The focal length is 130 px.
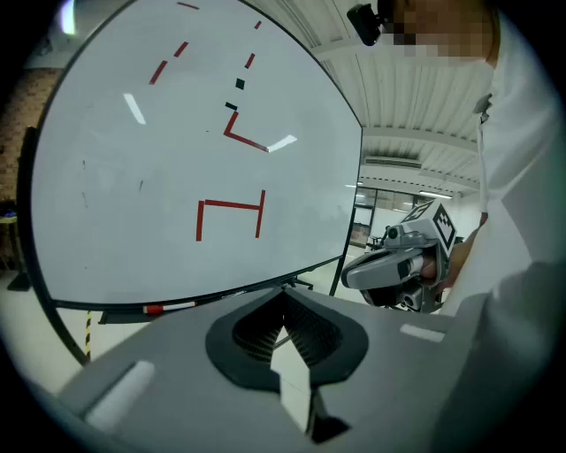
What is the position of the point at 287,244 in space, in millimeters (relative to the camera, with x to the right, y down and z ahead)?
(12, 67, 424)

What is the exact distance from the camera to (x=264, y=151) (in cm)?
30.0

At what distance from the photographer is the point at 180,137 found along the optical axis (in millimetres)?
176

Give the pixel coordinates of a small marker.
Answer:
(162, 309)

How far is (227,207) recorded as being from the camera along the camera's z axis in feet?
0.888

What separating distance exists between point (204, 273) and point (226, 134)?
0.986 feet

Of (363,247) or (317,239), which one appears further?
(363,247)

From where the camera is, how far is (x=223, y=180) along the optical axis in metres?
0.251

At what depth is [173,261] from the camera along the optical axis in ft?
0.692

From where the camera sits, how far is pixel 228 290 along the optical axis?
30.8 centimetres

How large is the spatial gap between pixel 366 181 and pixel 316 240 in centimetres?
418.7

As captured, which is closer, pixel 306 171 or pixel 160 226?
pixel 160 226

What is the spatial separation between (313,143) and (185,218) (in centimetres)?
43.3

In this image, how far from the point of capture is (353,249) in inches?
137.40

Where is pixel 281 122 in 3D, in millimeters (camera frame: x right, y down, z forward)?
(-7, -274, 309)

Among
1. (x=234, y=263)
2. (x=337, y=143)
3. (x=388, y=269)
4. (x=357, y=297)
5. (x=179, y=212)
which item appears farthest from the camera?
(x=357, y=297)

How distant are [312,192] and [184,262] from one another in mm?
423

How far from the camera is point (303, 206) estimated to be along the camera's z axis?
1.443 feet
